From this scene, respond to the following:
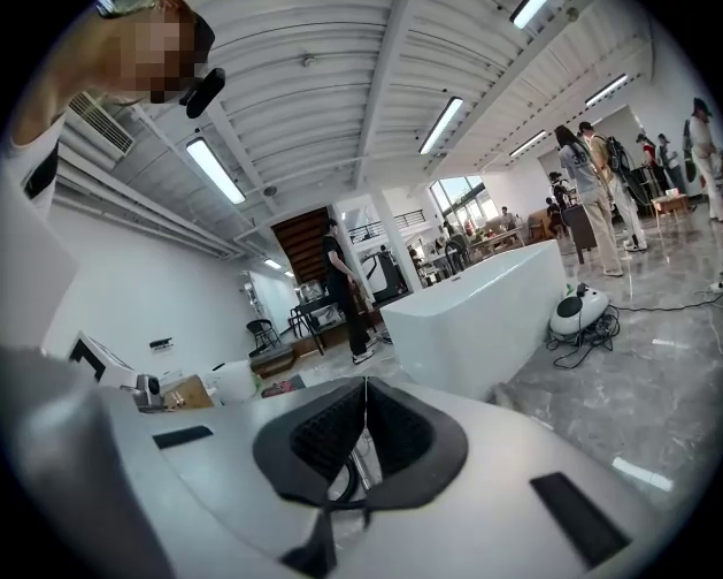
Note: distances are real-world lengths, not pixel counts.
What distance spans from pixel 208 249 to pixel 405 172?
4.440m

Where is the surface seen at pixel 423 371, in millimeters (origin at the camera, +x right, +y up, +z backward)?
(364, -481, -936)

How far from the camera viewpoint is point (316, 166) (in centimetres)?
245.3

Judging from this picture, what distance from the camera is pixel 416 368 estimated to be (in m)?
1.039

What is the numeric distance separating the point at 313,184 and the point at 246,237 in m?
1.794

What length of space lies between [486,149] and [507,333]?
4974 mm

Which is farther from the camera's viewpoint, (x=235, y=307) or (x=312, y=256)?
(x=312, y=256)

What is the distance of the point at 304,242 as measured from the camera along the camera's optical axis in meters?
4.167

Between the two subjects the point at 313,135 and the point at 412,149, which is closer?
the point at 313,135

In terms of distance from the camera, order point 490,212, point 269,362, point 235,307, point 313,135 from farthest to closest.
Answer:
point 490,212
point 235,307
point 269,362
point 313,135

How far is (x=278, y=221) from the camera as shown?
3222 millimetres

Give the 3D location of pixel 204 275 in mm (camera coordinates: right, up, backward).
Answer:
(-2846, 256, -2531)

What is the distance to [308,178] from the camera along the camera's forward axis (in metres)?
2.742

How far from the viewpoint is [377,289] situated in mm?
3769

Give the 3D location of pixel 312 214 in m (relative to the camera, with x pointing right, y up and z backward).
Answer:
(-1.144, 1.727, -3.775)

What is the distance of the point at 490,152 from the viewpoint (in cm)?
318.4

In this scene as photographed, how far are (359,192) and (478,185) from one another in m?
3.925

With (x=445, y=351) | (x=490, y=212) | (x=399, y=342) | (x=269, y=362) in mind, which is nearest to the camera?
(x=445, y=351)

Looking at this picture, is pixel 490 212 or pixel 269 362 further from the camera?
pixel 490 212

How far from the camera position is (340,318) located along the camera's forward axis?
3.121 meters

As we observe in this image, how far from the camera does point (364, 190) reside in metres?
3.327

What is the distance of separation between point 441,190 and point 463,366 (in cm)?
531.2

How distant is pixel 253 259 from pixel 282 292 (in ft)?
4.529
